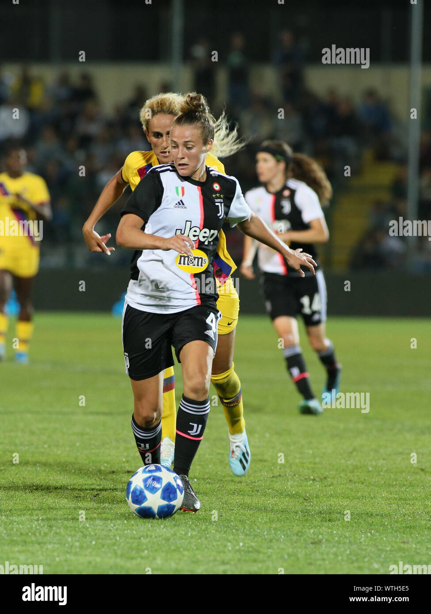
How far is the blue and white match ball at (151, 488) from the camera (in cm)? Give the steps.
Endpoints: (126, 490), (184, 490)
True span ≈ 28.0 cm
Span in the image = 184 − 126 = 58 px
Focal length ≈ 910 px
Depth = focal length × true span / span in the image = 910 × 28.0 / 58 = 439.3 cm
